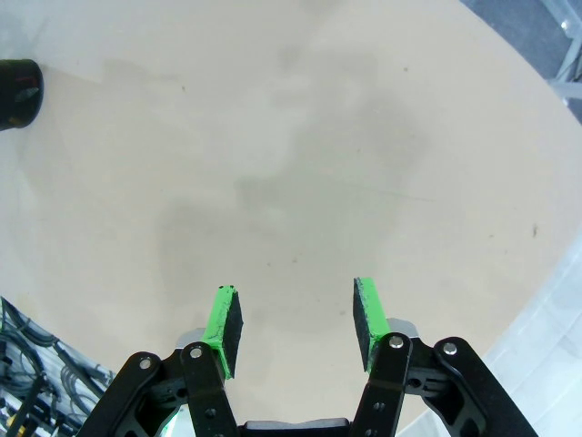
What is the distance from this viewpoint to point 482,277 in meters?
0.33

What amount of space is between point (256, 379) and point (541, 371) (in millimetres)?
1101

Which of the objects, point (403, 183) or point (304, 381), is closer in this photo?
point (403, 183)

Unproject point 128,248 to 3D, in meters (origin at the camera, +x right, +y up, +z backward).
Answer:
(-0.173, -0.025, -0.321)

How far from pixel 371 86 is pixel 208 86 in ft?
0.47

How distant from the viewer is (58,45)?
0.24 metres

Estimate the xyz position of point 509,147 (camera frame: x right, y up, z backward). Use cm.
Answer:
(22.3, 8.1, -28.1)

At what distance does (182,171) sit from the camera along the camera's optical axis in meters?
0.29

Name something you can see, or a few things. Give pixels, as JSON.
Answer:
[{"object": "pen holder", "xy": [18, 91]}]

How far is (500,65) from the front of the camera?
0.25 meters

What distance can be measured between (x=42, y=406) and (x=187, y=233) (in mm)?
808

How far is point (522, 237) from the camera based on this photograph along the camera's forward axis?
31.6 cm

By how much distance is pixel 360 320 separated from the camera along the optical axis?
0.12m

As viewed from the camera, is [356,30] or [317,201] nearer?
[356,30]

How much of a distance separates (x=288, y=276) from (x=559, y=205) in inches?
13.13

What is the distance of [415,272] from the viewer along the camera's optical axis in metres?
0.33

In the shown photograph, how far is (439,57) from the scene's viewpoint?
25.3cm

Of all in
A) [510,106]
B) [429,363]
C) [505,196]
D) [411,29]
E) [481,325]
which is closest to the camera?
[429,363]
